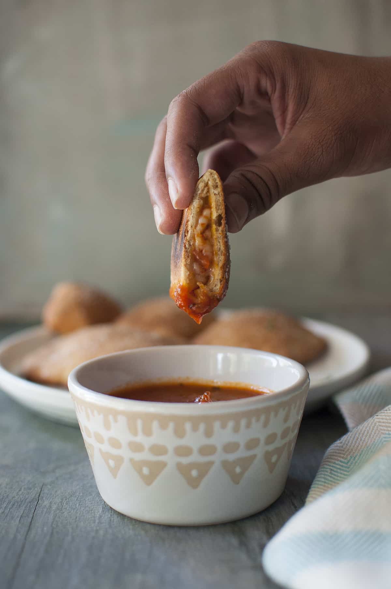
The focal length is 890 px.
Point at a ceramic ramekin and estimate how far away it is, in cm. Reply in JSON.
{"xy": [190, 435], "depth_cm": 36.8}
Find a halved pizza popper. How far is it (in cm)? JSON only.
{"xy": [201, 251], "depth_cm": 41.2}
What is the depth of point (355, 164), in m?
0.473
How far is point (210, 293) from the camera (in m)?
0.417
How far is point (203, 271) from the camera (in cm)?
41.6
